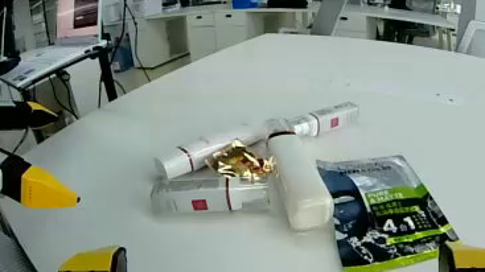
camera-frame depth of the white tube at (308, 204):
233 mm
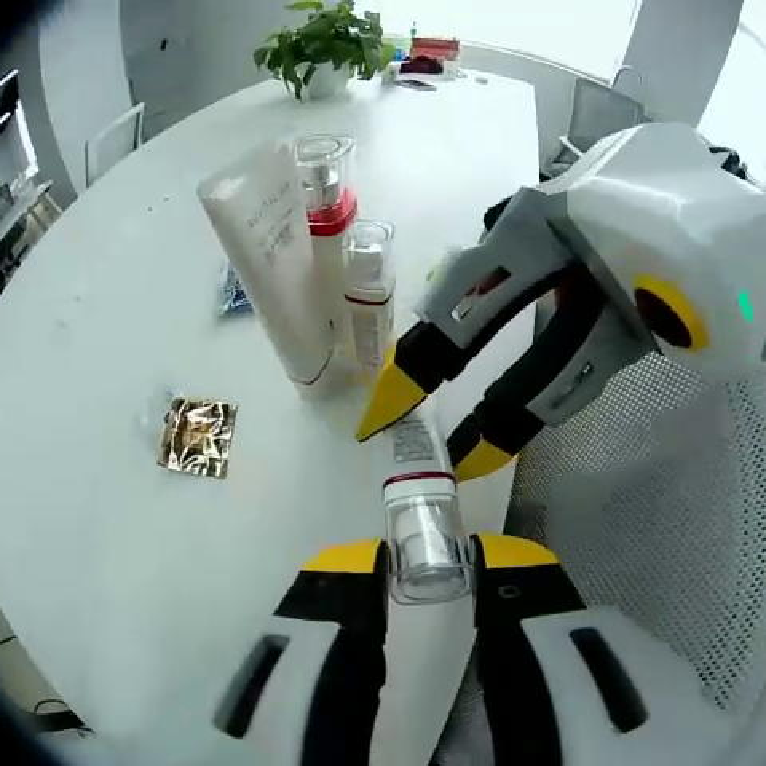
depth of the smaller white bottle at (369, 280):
181 mm
